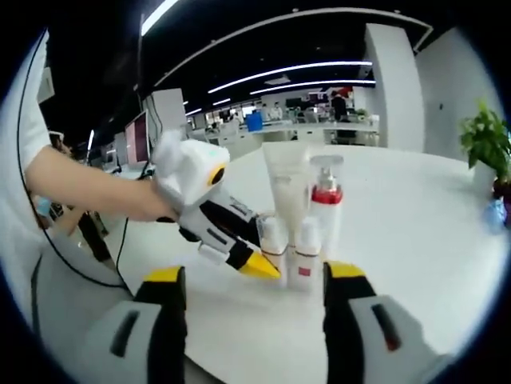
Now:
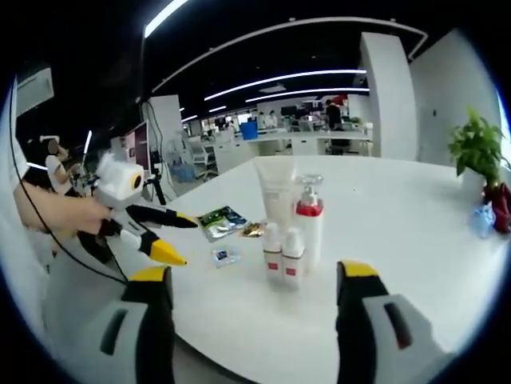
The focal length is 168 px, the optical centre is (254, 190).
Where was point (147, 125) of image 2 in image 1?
[146, 117]
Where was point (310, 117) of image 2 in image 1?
[315, 109]
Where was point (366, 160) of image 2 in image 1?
[376, 150]
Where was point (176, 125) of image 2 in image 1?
[180, 118]
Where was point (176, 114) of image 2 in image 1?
[179, 107]
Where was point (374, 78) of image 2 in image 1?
[379, 69]
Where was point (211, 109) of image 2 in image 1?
[216, 102]
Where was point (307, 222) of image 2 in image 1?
[325, 212]
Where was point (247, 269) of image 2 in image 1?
hidden
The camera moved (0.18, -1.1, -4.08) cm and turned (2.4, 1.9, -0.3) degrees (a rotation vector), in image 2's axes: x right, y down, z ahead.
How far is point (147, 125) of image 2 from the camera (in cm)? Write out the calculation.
Match in image 1: (146, 117)
Lens distortion: too large to triangulate
Depth by eye ≈ 55.9 cm
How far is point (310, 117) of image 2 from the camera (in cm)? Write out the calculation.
Match in image 1: (315, 109)
Lens distortion: too large to triangulate
Depth by eye ≈ 423.4 cm
